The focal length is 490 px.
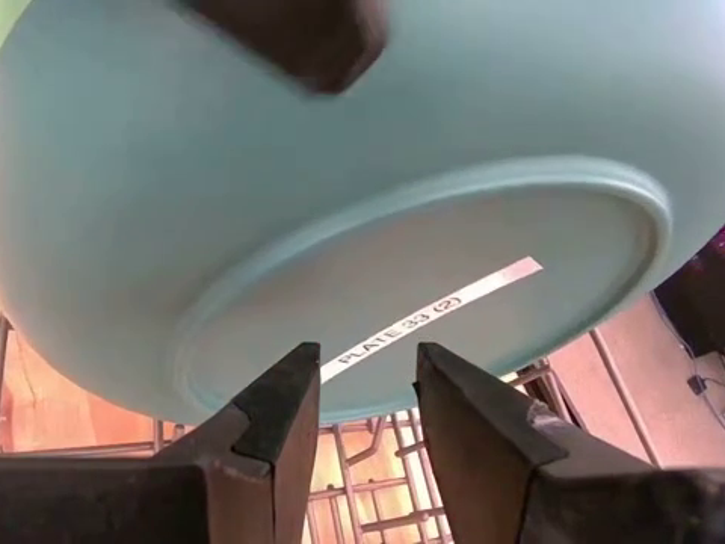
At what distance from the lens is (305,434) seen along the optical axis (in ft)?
0.265

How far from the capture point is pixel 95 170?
8.2 cm

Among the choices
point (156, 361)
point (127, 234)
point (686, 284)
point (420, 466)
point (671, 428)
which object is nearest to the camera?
point (127, 234)

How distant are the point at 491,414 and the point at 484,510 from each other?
0.57 inches

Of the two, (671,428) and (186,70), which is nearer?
(186,70)

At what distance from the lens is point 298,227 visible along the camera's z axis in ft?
0.310

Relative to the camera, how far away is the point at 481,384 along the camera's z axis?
8.2cm

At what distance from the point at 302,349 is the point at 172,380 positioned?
0.045m

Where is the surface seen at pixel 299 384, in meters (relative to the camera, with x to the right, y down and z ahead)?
(-0.011, 0.019, 0.080)

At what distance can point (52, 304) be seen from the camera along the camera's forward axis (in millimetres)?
99

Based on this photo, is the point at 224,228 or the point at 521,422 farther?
the point at 224,228

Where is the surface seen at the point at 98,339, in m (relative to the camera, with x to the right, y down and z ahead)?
(-0.060, 0.015, 0.107)

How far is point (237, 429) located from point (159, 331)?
0.171 feet

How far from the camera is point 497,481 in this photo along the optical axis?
67 millimetres

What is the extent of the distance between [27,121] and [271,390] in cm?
6.1

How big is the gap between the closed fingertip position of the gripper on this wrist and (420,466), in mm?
238

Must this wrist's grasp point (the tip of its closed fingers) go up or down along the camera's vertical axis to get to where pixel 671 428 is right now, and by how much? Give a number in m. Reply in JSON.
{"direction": "down", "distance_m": 0.550}

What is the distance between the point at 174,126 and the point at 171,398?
0.265ft

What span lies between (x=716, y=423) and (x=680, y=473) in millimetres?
2460

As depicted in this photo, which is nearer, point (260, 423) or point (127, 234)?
point (260, 423)

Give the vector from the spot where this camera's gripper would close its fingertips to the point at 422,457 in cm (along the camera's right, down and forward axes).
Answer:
(3.6, 10.1, 21.1)

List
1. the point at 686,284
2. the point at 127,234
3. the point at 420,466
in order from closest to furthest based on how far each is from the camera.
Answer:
the point at 127,234, the point at 420,466, the point at 686,284

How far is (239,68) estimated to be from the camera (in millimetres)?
75

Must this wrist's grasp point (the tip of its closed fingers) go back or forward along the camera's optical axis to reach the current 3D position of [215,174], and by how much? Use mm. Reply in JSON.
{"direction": "back", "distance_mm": 25}

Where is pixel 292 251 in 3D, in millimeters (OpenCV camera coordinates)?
(-14, -4, 95)

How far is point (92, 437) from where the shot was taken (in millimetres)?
237

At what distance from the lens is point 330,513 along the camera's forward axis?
278 mm
